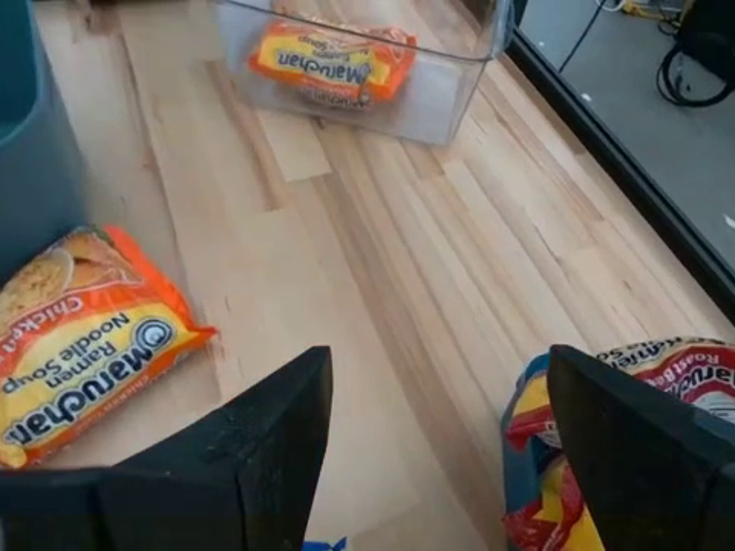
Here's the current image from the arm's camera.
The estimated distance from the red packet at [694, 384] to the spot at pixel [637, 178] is 11.8 in.
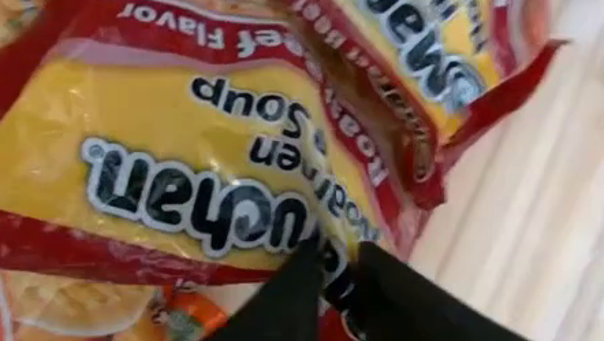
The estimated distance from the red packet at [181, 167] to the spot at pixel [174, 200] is 0.3 in.
